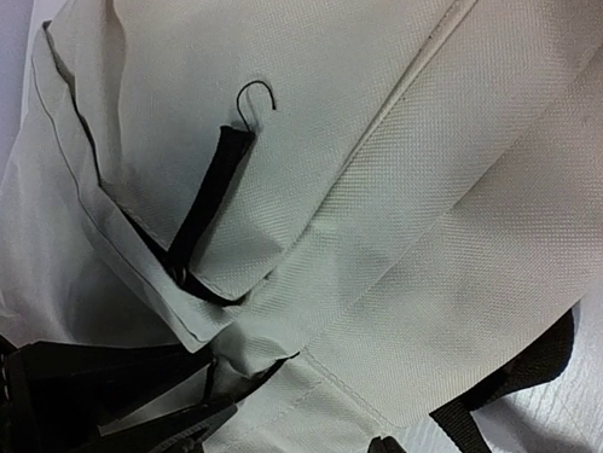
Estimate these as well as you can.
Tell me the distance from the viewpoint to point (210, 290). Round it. 13 centimetres
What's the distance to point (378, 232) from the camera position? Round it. 12 centimetres
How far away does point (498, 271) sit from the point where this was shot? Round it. 11 centimetres
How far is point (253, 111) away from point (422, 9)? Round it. 6 centimetres
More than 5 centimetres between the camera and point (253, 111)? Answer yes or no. yes
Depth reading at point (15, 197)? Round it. 22 centimetres
